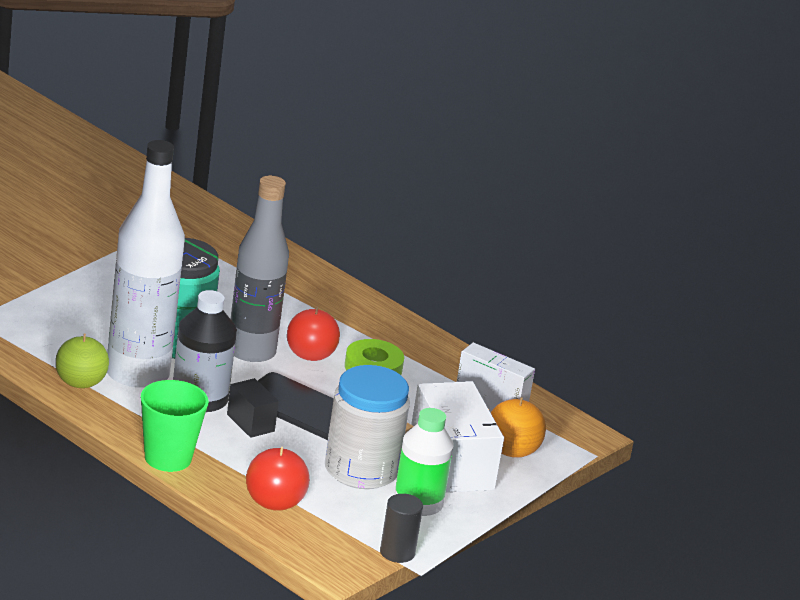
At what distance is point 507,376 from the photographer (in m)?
3.296

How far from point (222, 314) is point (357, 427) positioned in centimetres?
22.6

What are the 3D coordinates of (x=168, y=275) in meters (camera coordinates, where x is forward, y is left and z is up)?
(3.233, 0.266, 0.028)

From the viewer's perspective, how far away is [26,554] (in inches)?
169.54

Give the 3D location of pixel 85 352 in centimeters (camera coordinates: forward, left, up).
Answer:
(325.1, 36.3, -6.1)

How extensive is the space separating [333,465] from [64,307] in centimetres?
45.5

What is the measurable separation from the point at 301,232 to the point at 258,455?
218.6 cm

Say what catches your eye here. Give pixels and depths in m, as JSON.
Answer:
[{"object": "bottle", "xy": [261, 277], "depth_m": 3.322}]

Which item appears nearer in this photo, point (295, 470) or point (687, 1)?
point (295, 470)

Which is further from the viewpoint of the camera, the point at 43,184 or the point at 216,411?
the point at 43,184

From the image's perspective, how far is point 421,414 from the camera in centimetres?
311.6

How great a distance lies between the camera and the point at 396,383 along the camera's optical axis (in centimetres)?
315.9

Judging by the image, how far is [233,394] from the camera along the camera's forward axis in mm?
3254

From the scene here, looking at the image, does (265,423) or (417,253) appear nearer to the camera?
(265,423)

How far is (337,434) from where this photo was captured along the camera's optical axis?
3.158 metres

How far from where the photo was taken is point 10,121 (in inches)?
150.63

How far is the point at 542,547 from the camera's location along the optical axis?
14.777 feet

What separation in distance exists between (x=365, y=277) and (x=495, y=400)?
1.861 m
